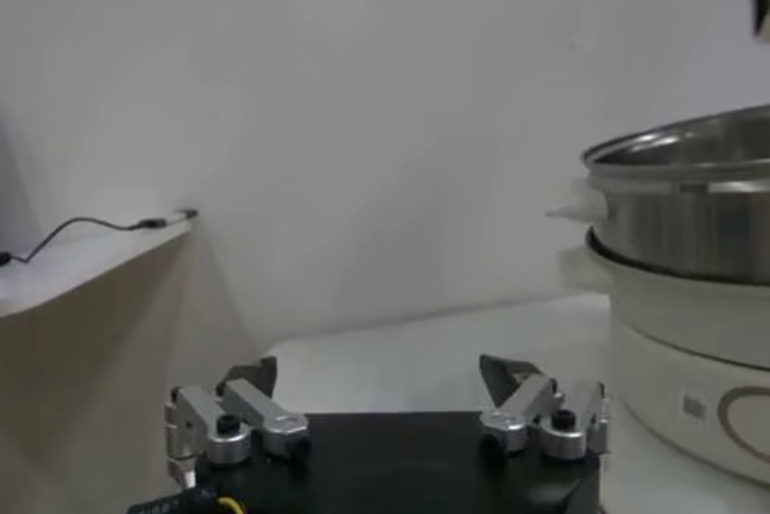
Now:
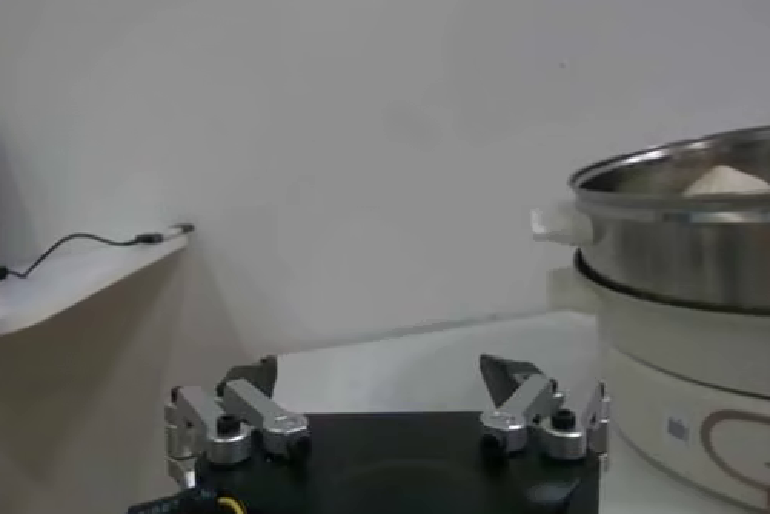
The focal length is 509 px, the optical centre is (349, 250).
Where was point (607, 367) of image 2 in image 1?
[620, 346]
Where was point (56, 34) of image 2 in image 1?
[56, 17]
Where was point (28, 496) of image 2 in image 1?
[33, 483]
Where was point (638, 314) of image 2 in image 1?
[653, 290]
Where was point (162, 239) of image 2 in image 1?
[165, 224]
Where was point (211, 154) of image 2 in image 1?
[214, 138]
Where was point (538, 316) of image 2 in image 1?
[546, 300]
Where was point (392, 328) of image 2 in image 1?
[398, 313]
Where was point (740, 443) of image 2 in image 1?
[758, 420]
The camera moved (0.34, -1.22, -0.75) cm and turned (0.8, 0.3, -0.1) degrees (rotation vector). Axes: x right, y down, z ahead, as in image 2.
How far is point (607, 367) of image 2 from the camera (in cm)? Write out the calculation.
In image 1: (620, 346)
Lens distortion: small
Corrected for the turn = (620, 346) rotated by (-0.8, -0.3, 0.1) degrees = (617, 354)
Disparity in y = 354 - 367 = -13 px
Pixels from centre = 354 - 250 = 104 px
Depth = (focal length * move down - pixels from centre * move ahead) / disparity = (509 * (-1.22) - 104 * (-0.75)) / (-13) = (-620.98 - (-78)) / (-13) = -542.98 / (-13) = 41.8 cm
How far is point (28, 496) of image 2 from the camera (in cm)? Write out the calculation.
In image 1: (33, 483)
Lens distortion: small
Corrected for the turn = (33, 483) rotated by (-0.8, -0.3, 0.1) degrees = (27, 492)
Disparity in y = 492 - 496 = -4 px, too small to triangulate
Depth ~ 94.4 cm
